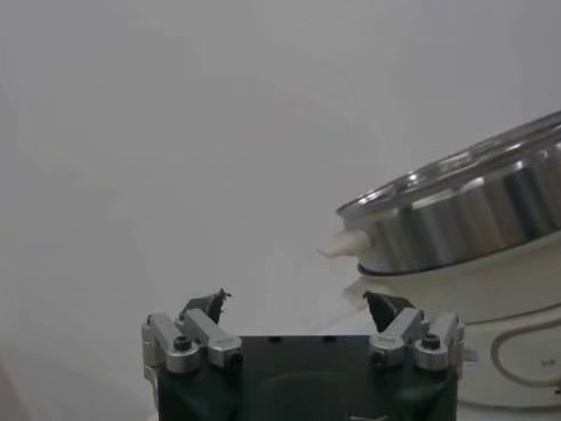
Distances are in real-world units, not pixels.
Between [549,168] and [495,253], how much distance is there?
0.243ft

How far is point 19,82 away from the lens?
2.063ft

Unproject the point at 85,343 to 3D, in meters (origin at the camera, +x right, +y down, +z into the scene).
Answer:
(-0.339, 0.231, 0.641)

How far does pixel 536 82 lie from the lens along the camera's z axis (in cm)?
86.2

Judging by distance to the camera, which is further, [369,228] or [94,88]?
[94,88]

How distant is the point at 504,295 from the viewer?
297mm

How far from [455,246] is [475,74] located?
688 millimetres

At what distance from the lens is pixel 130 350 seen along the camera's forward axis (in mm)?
653

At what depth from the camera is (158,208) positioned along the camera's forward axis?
0.669 m

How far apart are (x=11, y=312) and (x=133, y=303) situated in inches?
7.78

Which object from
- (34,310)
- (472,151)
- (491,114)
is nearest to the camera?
(472,151)

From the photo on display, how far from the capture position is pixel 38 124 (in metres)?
0.634

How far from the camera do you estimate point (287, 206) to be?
2.340 feet

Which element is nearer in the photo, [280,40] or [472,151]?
[472,151]

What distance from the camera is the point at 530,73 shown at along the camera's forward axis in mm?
861

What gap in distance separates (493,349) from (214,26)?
0.660 m

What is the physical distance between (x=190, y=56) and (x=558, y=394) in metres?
0.686

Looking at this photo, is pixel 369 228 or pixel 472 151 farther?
pixel 472 151

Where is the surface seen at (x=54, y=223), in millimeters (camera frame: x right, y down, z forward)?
(-388, 22, 636)

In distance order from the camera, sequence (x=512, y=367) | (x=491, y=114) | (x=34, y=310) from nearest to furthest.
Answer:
(x=512, y=367), (x=34, y=310), (x=491, y=114)

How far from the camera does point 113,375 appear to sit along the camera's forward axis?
2.121ft

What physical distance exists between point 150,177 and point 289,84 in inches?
12.22

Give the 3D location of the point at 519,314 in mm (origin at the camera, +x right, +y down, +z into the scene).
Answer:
(187, 81, 295)
